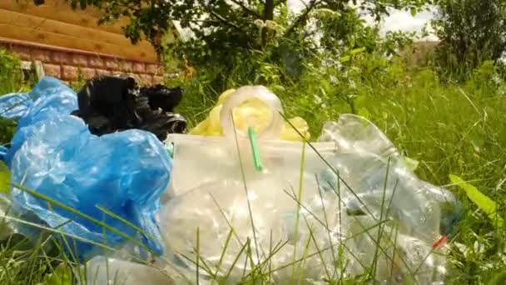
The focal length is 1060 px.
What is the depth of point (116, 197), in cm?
142.7
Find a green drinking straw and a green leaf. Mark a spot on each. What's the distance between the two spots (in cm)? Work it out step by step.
Green drinking straw: at (255, 149), depth ≈ 146.8 cm
Green leaf: at (479, 200), depth ≈ 140.6 cm
Gap in the image plane ≈ 30.7 cm
Depth gap = 146.8 − 140.6 = 6.2 cm
Straight-line distance = √(gap in the image plane² + depth gap²) = √(30.7² + 6.2²) = 31.3 cm
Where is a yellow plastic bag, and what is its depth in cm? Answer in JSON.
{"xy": [249, 112], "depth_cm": 158.5}
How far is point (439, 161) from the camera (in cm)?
171.5
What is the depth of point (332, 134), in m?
1.65
